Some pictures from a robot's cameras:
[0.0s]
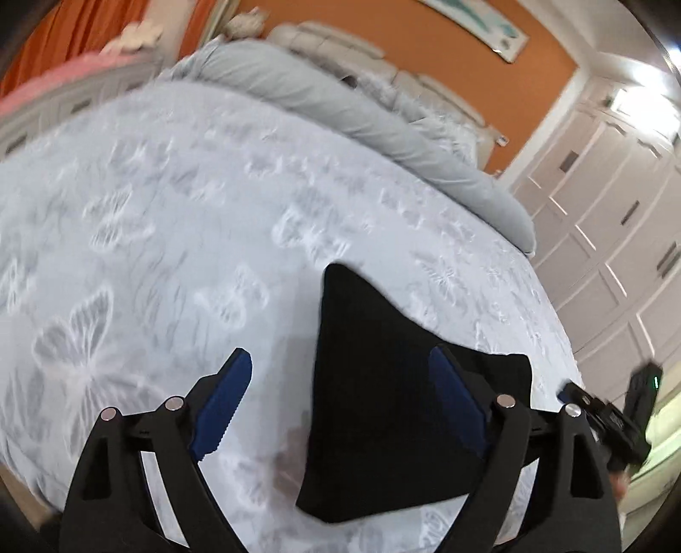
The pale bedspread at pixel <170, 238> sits 25.7 cm from the camera.
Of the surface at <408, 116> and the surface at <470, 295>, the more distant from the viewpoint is the surface at <408, 116>.
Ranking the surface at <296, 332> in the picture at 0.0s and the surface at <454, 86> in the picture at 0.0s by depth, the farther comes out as the surface at <454, 86> in the picture at 0.0s.
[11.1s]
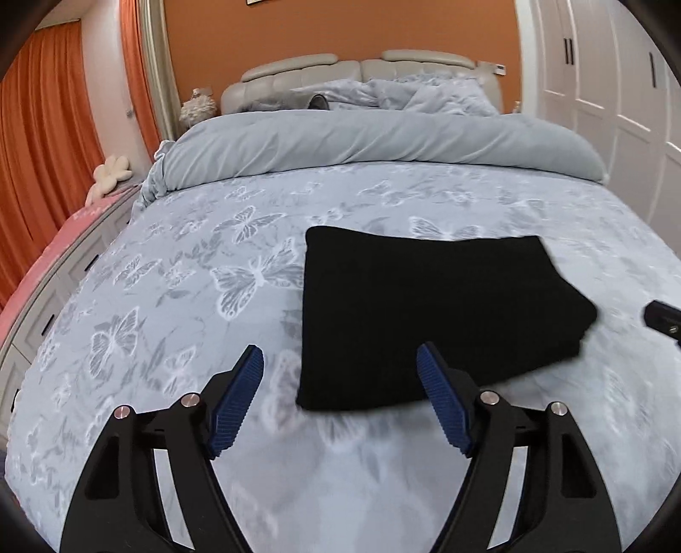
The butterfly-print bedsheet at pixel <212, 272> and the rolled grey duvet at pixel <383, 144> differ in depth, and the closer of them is the butterfly-print bedsheet.
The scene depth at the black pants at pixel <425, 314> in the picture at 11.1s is 22.2 cm.
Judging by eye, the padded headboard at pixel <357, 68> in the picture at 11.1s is 123.3 cm from the camera.
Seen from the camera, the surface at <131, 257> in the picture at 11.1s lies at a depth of 47.6 cm.
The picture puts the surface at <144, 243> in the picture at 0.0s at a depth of 23.3 cm.
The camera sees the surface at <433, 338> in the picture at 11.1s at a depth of 20.3 cm.
